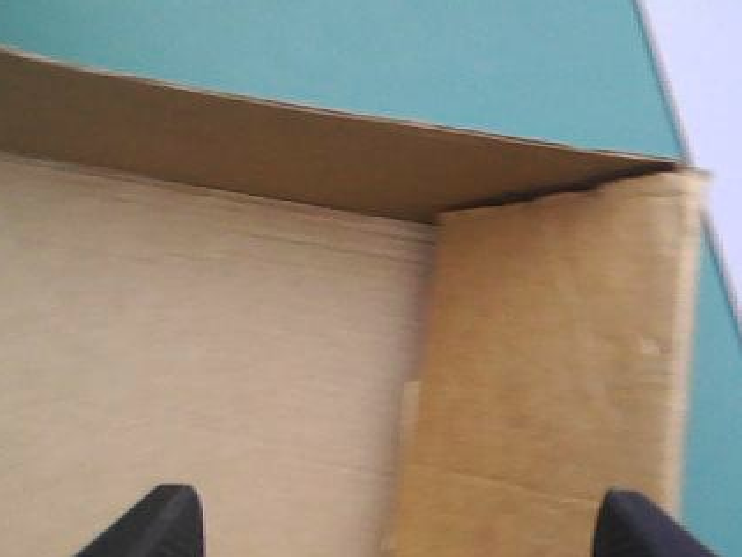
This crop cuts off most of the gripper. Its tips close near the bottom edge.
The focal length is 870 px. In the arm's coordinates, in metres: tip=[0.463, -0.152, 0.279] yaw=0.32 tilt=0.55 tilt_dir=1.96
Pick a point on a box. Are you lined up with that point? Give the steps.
Box: at (110, 286)
Going straight down, the gripper lands at: (410, 511)
Offset right in the picture ≈ -0.113 m
Offset up in the picture ≈ 0.081 m
Picture right, in the arm's axes = (cos(yaw), sin(yaw)) = (cos(0.32), sin(0.32)) = (0.949, 0.315)
Picture up, in the arm's axes = (-sin(yaw), cos(yaw)) = (-0.315, 0.949)
Move = offset right × picture right + offset up × picture up = -0.113 × (0.949, 0.315) + 0.081 × (-0.315, 0.949) = (-0.133, 0.041) m
Goal = tip + move = (0.463, -0.152) + (-0.133, 0.041) = (0.330, -0.111) m
Length of the move = √((-0.133)² + 0.041²) = 0.139 m
Lined up (within 0.02 m)? 0.139 ≥ 0.02, so no
